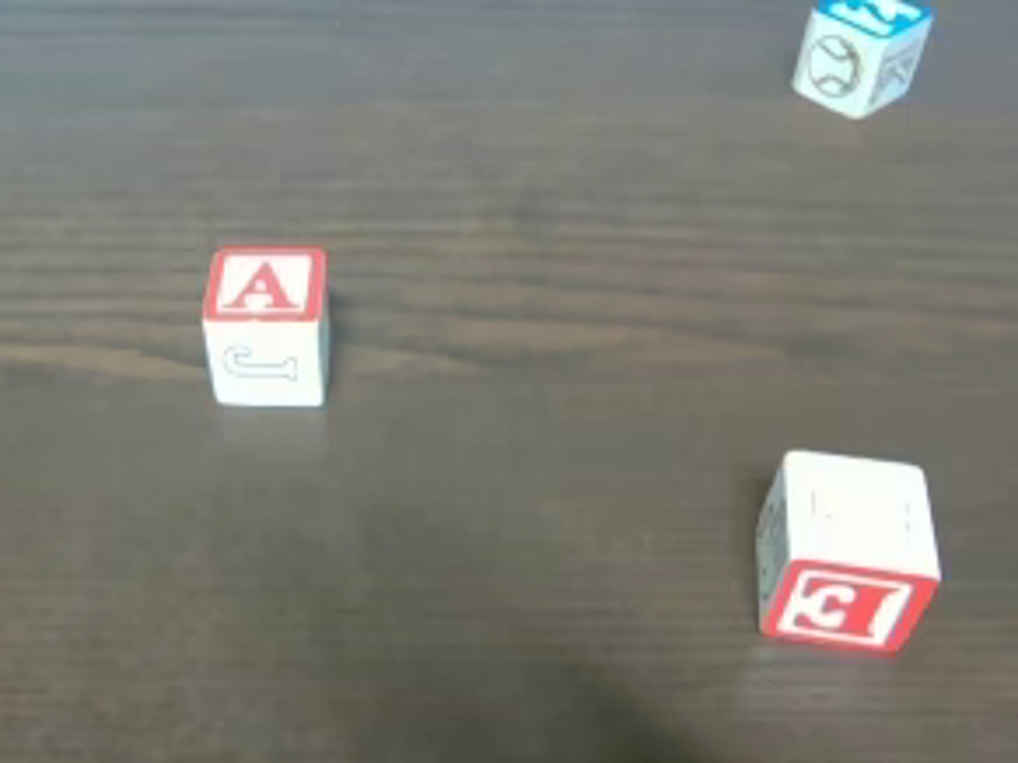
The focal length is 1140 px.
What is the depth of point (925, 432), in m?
0.295
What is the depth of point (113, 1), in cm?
47.3
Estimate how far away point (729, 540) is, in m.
0.274
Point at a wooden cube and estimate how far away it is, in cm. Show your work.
Location: (844, 526)
Edge pixels: (837, 644), (860, 460)
Size in the image = √((860 − 837)² + (644 − 460)²) = 185 px
Real size ≈ 4.0 cm
Distance = focal length × real size ÷ size in the image = 1140 × 4.0 ÷ 185 = 24.6 cm
